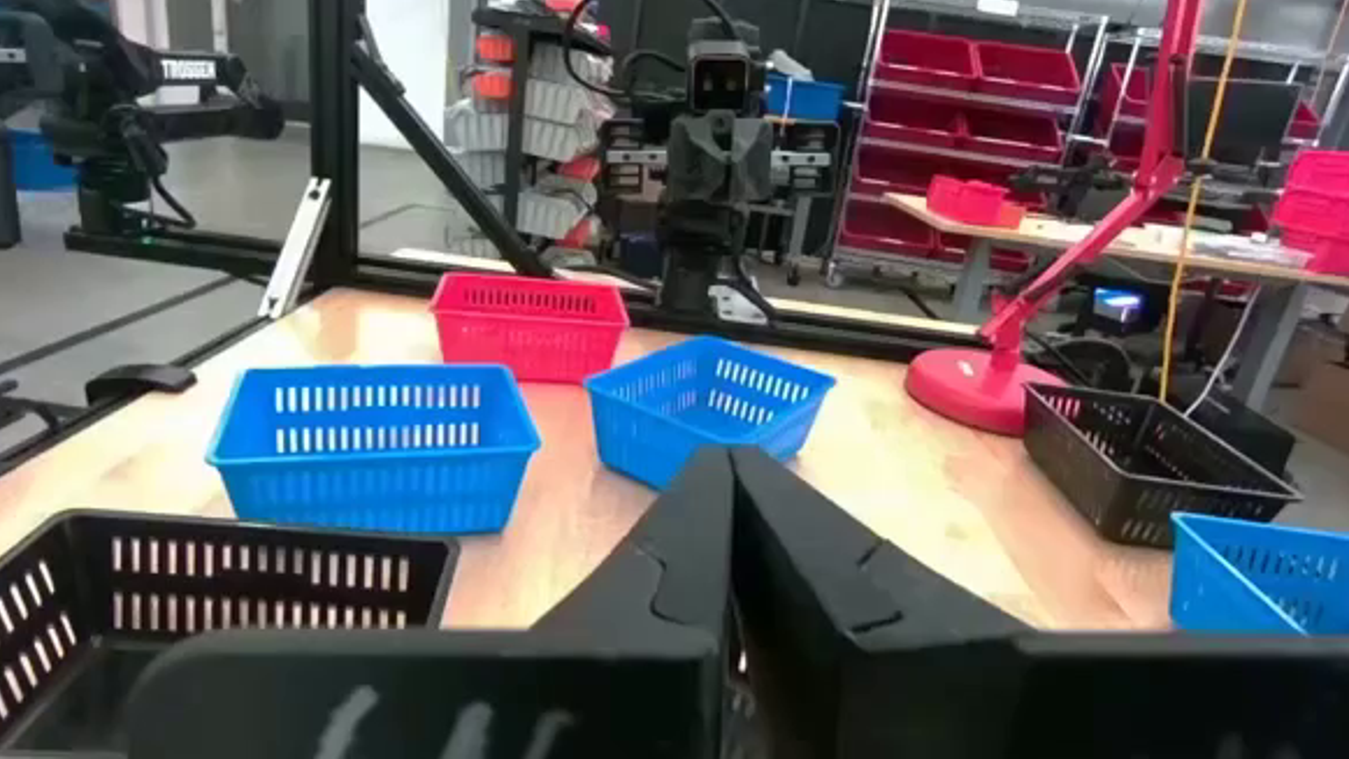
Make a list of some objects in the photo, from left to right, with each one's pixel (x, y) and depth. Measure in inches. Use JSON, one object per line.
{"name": "blue plastic basket", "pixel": [442, 449], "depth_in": 14.2}
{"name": "red plastic basket", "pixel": [537, 328], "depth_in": 22.4}
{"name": "blue plastic basket", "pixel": [651, 414], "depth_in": 17.1}
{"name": "red storage bin", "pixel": [867, 226], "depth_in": 160.7}
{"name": "red storage bin", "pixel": [892, 117], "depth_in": 151.4}
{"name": "red storage bin", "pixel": [941, 61], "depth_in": 147.9}
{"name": "red storage bin", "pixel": [992, 133], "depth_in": 150.3}
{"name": "red storage bin", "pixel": [1006, 70], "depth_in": 147.9}
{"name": "black plastic basket", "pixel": [1127, 463], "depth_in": 22.6}
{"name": "red storage bin", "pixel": [1131, 100], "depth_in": 145.3}
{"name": "red storage bin", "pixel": [1303, 124], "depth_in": 147.4}

